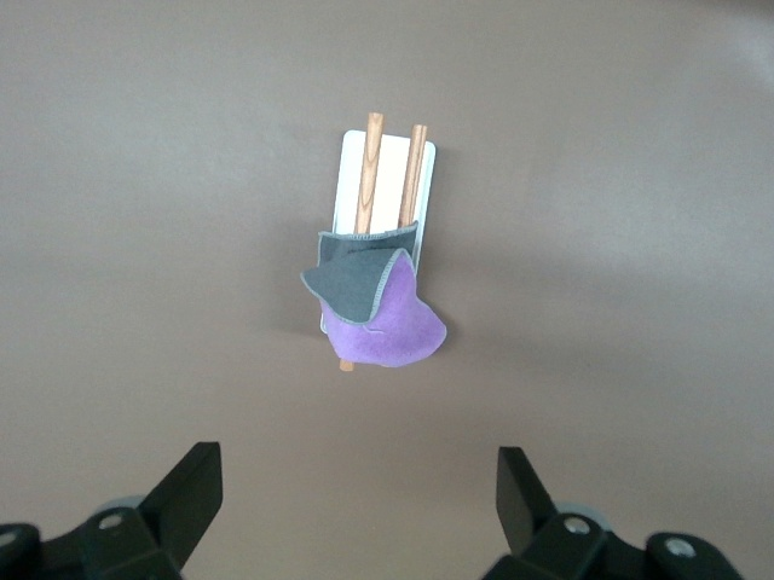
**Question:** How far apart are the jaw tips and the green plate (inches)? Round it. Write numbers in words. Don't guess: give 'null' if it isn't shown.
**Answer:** null

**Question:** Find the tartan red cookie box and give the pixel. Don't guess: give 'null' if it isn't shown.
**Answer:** null

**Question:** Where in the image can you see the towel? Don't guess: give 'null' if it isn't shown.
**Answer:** column 387, row 329

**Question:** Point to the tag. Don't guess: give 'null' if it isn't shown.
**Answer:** null

